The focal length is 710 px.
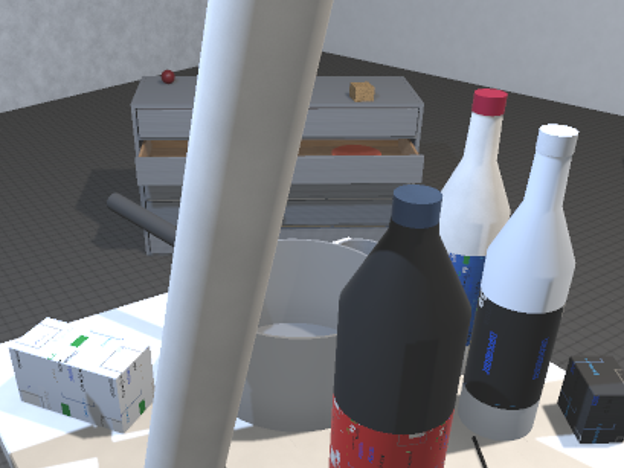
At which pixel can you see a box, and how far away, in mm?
(597, 400), 666 mm

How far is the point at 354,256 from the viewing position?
797 mm

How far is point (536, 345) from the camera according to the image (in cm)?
64.1

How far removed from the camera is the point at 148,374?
706 mm

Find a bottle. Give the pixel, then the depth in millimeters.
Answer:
(521, 301), 621 millimeters

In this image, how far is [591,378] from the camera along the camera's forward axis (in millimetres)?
685

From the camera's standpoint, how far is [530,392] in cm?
66.7

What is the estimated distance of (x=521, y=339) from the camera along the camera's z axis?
0.637 meters

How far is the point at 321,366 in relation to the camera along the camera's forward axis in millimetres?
656

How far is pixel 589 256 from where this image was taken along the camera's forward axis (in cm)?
236.4
